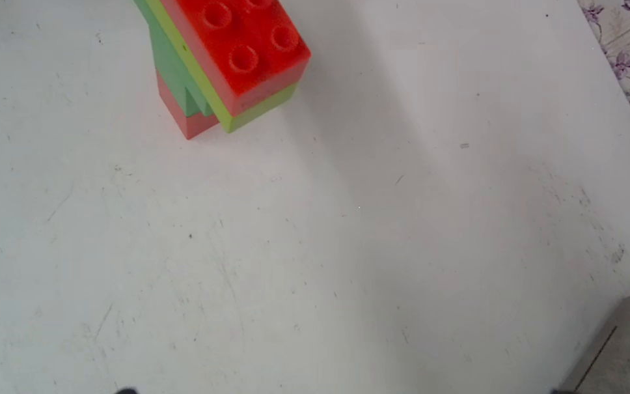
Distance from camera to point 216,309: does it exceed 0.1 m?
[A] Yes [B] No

A

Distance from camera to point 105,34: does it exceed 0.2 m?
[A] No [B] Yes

B

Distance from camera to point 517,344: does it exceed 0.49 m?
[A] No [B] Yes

A

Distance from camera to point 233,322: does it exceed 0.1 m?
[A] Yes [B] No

A

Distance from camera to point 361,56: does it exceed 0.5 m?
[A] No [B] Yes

A

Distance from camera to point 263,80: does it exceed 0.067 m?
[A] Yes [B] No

A

